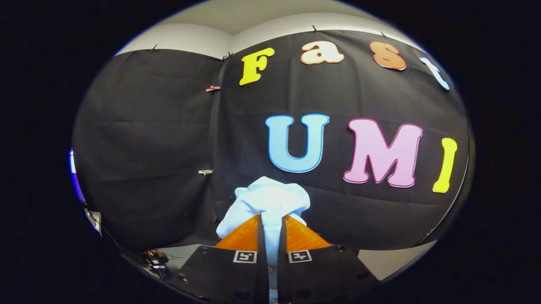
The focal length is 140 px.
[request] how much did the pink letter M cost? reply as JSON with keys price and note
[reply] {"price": null, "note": "can't tell the price from the photo"}
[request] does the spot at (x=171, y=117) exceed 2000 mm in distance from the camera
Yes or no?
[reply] No
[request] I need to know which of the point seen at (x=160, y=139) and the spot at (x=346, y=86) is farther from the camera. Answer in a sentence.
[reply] For the point seen at (x=160, y=139) versus the spot at (x=346, y=86), the deeper object is the point seen at (x=160, y=139).
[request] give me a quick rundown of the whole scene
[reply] Fisheye view of a gripper with orange finger pads and square black-and-white markers, holding a pale blue cloth. Behind it hangs a black curtain with big colorful letters reading Fast UMI, and there's a light-colored wall above the curtain.
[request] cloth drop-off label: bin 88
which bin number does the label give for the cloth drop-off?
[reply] The label gives bin 88.
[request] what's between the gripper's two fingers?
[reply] A crumpled light blue cloth is between the two fingers.
